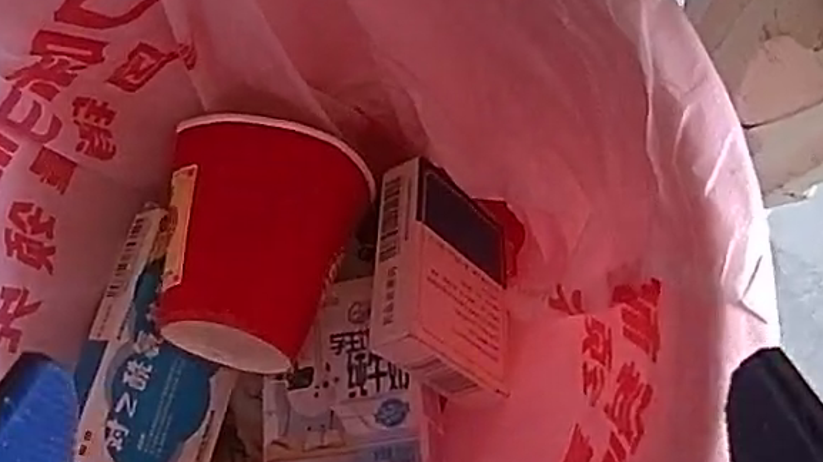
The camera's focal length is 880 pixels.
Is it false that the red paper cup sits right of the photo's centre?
yes
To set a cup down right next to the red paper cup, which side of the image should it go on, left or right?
left
